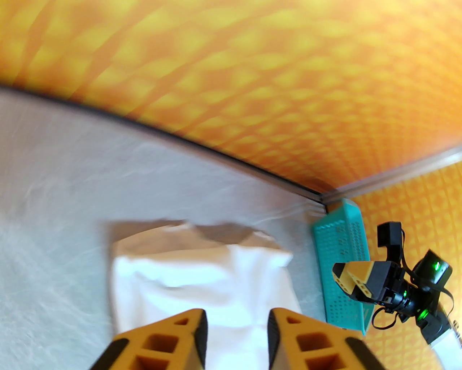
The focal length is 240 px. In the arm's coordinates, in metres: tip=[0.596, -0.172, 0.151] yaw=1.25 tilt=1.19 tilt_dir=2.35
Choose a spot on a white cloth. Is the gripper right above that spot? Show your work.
White cloth: at (217, 282)
Going straight down, the gripper lands at: (99, 296)
Error right in the picture ~ 0.139 m
Error up in the picture ~ 0.033 m
Picture right, in the arm's axes = (cos(yaw), sin(yaw)) = (cos(1.25), sin(1.25)) = (0.315, 0.949)
Picture up, in the arm's axes = (-sin(yaw), cos(yaw)) = (-0.949, 0.315)
Move = error right * picture right + error up * picture up = 0.139 * (0.315, 0.949) + 0.033 * (-0.949, 0.315) = (0.012, 0.142) m
New position = tip + move = (0.596, -0.172) + (0.012, 0.142) = (0.608, -0.030) m
Distance to move = sqrt(0.012**2 + 0.142**2) = 0.143 m
Lined up (within 0.02 m)? 0.143 >= 0.02, so no
